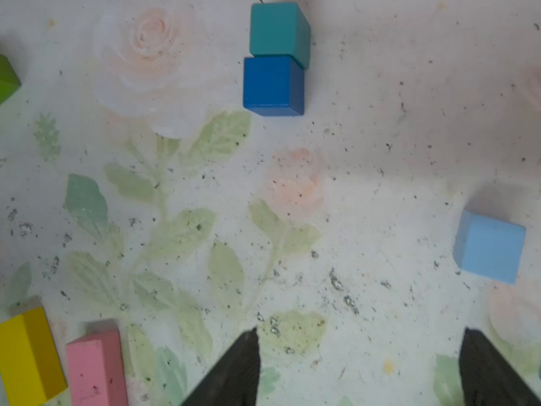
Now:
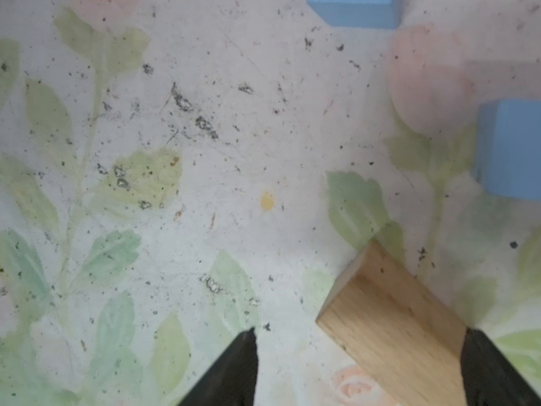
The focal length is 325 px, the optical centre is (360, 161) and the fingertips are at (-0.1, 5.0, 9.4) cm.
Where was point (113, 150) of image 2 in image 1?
[273, 305]
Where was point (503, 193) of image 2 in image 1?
out of view
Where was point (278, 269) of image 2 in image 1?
out of view
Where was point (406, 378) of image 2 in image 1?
out of view
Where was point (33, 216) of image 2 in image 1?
[190, 341]
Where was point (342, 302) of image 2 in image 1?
out of view
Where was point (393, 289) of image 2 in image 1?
out of view
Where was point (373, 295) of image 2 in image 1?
out of view
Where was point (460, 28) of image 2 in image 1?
[539, 279]
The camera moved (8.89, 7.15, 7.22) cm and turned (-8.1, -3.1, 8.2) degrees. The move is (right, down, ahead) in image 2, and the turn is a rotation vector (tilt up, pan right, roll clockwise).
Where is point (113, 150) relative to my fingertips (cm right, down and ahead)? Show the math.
Same point in image 1: (273, 305)
Lens distortion: small
Corrected for the turn = (273, 305) rotated by (8.1, 3.1, -8.2) degrees = (312, 261)
Parallax in x = 312 − 113 = 199 px
Pixels from centre = 312 − 360 = -48 px
Depth = (focal length × move right − pixels from centre × move ahead) / parallax = (325 × 8.89 − (-48) × 7.22) / 199 = (2889.25 − (-346.56)) / 199 = 3235.81 / 199 = 16.3 cm
Right of the camera = (x − centre x) × depth / focal length = (113 − 360) × 16.3 / 325 = -12.4 cm
Down from the camera = (y − centre y) × depth / focal length = (150 − 161) × 16.3 / 325 = -0.6 cm
Offset = (right, down, depth) − fingertips = (-12.4, -0.6, 16.3) − (-0.1, 5.0, 9.4) = (-12.3, -5.6, 6.9) cm
Between the fingers? no
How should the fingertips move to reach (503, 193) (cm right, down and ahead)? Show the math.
Same point in image 1: out of view, so can't triangulate
Depth ≈ 10.6 cm
Right of the camera = (x − centre x) × depth / focal length = (503 − 360) × 10.6 / 325 = 4.7 cm
Down from the camera = (y − centre y) × depth / focal length = (193 − 161) × 10.6 / 325 = 1.0 cm
Offset = (right, down, depth) − fingertips = (4.7, 1.0, 10.6) − (-0.1, 5.0, 9.4) = (4.8, -4.0, 1.2) cm
Between the fingers? no
